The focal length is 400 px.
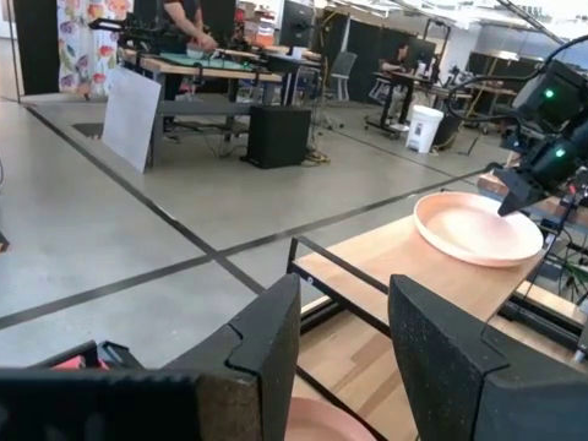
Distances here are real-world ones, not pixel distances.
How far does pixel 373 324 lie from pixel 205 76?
134.93 inches

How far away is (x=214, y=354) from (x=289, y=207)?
10.395ft

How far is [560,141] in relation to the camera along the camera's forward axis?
0.52 meters

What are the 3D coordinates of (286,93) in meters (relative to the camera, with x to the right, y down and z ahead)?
(-0.084, -1.412, 4.439)

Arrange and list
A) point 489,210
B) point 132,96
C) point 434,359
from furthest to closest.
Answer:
point 132,96, point 489,210, point 434,359

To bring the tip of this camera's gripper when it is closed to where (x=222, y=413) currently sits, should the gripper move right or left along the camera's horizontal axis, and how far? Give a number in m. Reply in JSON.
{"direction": "left", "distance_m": 0.023}

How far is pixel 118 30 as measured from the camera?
3503mm

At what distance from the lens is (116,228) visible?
246.2 centimetres

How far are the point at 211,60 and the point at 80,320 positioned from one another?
8.619 ft

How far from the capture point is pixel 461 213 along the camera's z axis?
26.48 inches

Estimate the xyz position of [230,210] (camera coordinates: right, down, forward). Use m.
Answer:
(-0.465, -0.077, 2.982)

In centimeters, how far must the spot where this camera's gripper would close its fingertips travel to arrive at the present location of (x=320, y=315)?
50.0

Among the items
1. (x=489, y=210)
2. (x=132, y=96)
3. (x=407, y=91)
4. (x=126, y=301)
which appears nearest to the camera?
(x=489, y=210)

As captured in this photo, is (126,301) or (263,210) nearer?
(126,301)

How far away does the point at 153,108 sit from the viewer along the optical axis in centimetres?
318.1

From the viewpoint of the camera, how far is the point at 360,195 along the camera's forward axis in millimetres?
3766

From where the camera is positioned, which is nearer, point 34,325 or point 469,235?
point 469,235

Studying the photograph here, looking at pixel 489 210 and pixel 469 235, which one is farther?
pixel 489 210

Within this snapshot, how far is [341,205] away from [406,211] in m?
0.61

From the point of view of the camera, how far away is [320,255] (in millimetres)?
476

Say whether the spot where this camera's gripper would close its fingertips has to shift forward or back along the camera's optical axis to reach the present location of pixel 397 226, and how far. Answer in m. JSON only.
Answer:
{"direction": "forward", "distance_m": 0.490}

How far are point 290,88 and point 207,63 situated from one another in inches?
47.63

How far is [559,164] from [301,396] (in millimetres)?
461

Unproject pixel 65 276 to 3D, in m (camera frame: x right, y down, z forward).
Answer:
(-1.109, 0.272, 1.971)

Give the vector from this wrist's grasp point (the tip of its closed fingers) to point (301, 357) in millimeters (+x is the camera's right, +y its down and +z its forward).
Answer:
(-5, 162, 417)

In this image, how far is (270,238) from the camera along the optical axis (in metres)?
2.69

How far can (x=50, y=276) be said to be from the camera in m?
1.95
